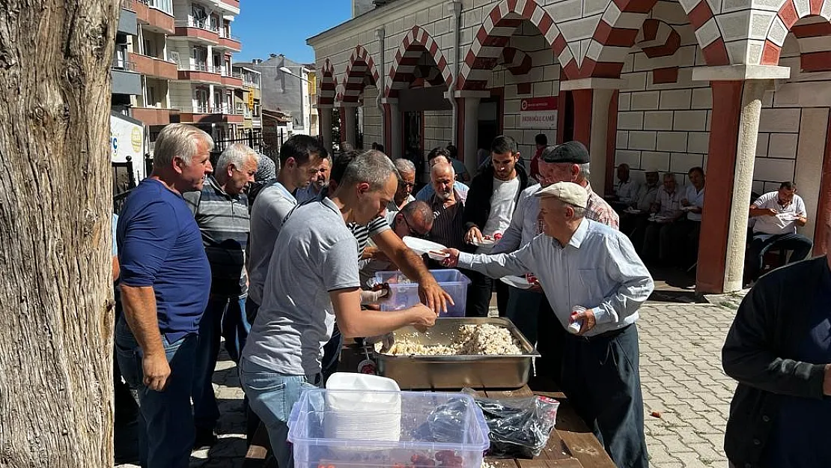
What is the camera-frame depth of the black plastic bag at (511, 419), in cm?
228.5
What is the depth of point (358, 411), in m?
1.868
